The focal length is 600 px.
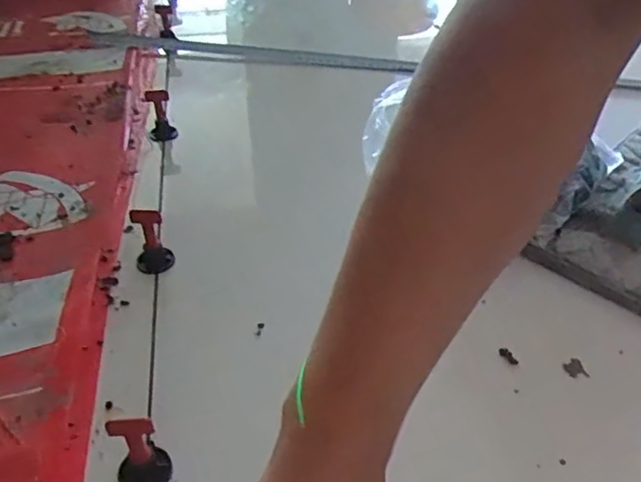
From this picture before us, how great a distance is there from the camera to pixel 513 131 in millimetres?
256

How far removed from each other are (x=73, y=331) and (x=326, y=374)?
25.4 cm

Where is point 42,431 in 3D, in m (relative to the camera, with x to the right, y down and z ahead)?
(-0.170, 0.116, 0.366)

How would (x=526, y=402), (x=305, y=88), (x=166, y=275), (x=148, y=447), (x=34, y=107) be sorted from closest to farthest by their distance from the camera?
(x=148, y=447) < (x=526, y=402) < (x=166, y=275) < (x=34, y=107) < (x=305, y=88)

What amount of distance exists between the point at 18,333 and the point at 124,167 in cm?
22.7

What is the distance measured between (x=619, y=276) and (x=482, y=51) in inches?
11.64

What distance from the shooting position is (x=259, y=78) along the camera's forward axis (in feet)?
2.629

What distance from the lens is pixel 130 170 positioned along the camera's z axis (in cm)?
61.3

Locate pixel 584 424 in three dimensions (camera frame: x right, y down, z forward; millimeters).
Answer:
(168, 117, 382)

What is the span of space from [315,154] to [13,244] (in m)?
0.416

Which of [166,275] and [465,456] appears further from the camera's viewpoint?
[166,275]

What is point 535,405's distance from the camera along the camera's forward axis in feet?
1.295

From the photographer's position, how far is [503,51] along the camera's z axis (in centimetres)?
24.9

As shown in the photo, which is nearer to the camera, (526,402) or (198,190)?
(526,402)

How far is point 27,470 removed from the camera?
34.8cm

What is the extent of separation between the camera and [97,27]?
3.080ft

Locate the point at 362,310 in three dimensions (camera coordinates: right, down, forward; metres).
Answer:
(0.018, 0.030, 0.259)

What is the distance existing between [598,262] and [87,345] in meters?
0.396

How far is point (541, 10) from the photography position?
0.244 meters

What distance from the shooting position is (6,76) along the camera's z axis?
0.795 metres

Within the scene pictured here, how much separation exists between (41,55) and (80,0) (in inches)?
13.55

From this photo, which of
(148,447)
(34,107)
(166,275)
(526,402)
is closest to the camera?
(148,447)

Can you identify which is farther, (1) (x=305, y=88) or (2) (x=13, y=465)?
(1) (x=305, y=88)
